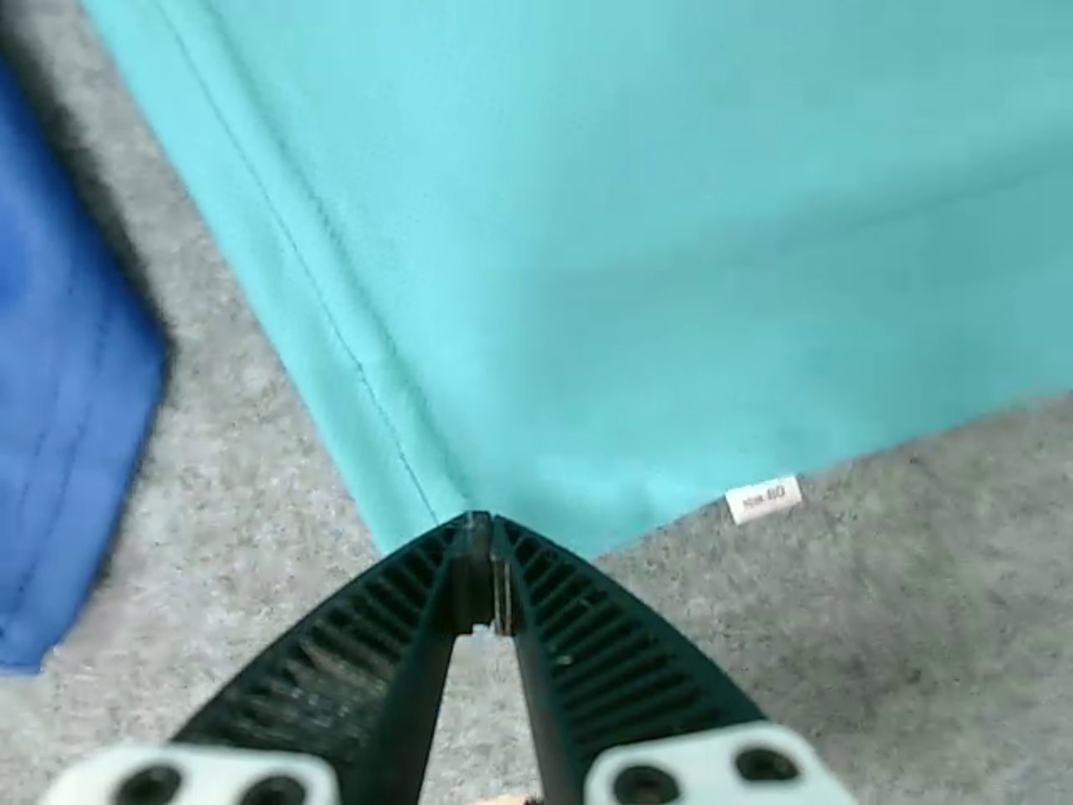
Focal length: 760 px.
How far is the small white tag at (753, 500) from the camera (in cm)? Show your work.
Physical span: about 1.5 cm
Edges: (729, 509), (799, 485)
Span in the image = sqrt((799 - 729)^2 + (509 - 485)^2) = 74 px
Distance = focal length * physical span / span in the image = 760 * 1.5 / 74 = 15.4 cm
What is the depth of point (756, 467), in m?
0.156
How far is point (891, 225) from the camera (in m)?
0.136
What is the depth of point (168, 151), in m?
0.131
